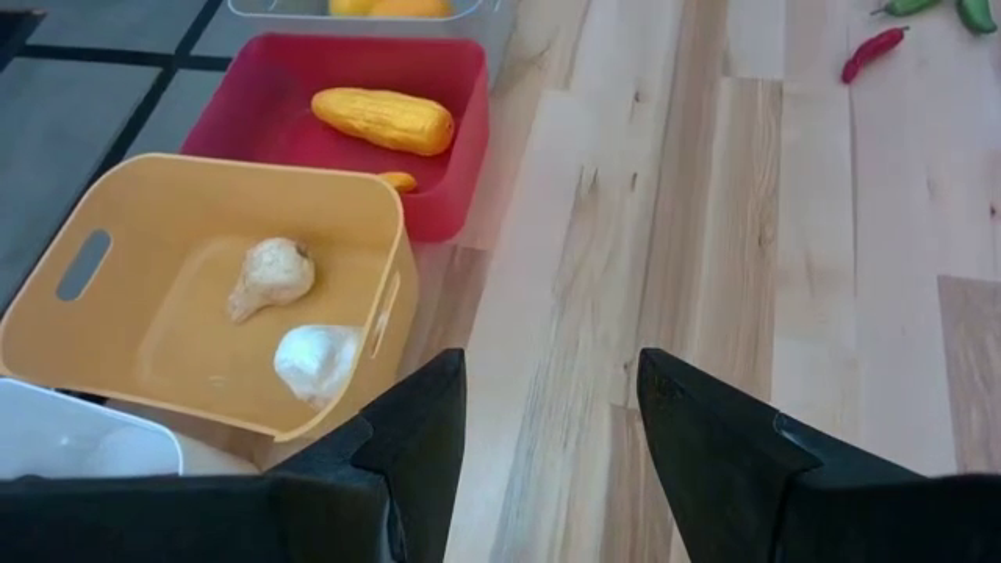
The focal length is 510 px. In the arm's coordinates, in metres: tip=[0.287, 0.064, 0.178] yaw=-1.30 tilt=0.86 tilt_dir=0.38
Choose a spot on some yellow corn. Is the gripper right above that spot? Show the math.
Yellow corn: at (383, 119)
Going straight down, the gripper lands at: (566, 488)
Offset right in the picture ≈ -0.114 m
Offset up in the picture ≈ 0.238 m
Picture right, in the arm's axes = (cos(yaw), sin(yaw)) = (cos(-1.30), sin(-1.30)) = (0.267, -0.964)
Picture up, in the arm's axes = (-sin(yaw), cos(yaw)) = (0.964, 0.267)
Move = offset right * picture right + offset up * picture up = -0.114 * (0.267, -0.964) + 0.238 * (0.964, 0.267) = (0.199, 0.173) m
Goal = tip + move = (0.287, 0.064) + (0.199, 0.173) = (0.486, 0.237) m
Distance to move = sqrt(0.199^2 + 0.173^2) = 0.264 m
Lined up (within 0.02 m)? 0.264 >= 0.02, so no
